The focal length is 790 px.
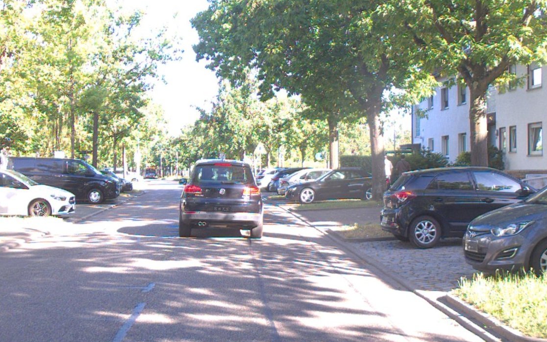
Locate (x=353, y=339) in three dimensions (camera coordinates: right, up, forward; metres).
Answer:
(0.73, -1.46, 7.21)

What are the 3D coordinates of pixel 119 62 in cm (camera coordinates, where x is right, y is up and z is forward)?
(-772, 520, 3928)

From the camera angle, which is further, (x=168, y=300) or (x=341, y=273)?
(x=341, y=273)

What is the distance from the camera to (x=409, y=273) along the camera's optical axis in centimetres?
1182

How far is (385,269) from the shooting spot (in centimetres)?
1260

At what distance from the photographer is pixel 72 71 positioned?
37544 millimetres

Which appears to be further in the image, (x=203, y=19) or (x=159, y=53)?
(x=159, y=53)

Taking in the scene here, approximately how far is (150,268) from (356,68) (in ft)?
71.2

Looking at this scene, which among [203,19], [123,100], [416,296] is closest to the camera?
[416,296]

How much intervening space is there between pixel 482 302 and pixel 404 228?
6520mm

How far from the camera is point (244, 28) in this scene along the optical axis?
2353 cm

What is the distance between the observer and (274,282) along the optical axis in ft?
34.4

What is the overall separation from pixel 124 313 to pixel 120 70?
3417 centimetres

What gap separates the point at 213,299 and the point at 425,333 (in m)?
2.57

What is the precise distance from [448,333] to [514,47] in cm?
1095

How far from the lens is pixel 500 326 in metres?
7.78

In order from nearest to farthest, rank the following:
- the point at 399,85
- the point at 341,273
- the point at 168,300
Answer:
the point at 168,300
the point at 341,273
the point at 399,85

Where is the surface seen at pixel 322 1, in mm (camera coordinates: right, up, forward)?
(1173, 3848, 18780)

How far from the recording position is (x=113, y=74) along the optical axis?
150 feet

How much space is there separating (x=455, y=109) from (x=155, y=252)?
35.0 m

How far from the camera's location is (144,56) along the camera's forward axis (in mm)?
45067

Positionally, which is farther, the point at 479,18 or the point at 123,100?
the point at 123,100

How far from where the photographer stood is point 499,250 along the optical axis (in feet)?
34.1
